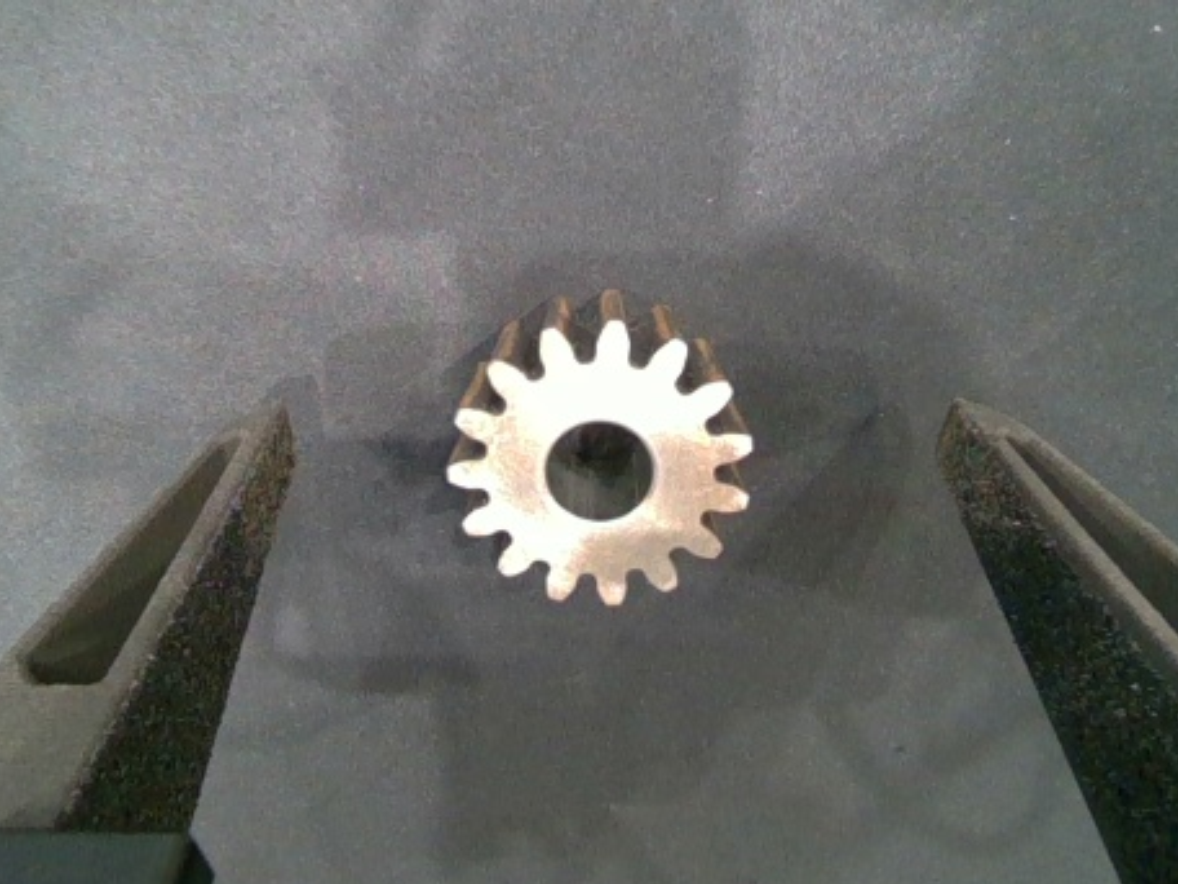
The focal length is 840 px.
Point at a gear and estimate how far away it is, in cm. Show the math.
Position in the image: (598, 412)
Opposite edges: (477, 378), (708, 514)
Apparent size = sqrt((708 - 477)^2 + (514 - 378)^2) = 268 px
Real size ≈ 3.8 cm
Distance from the camera = focal length * real size / apparent size = 840 * 3.8 / 268 = 11.9 cm
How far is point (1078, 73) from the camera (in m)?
0.12
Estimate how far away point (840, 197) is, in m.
0.12
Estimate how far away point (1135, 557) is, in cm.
9.2
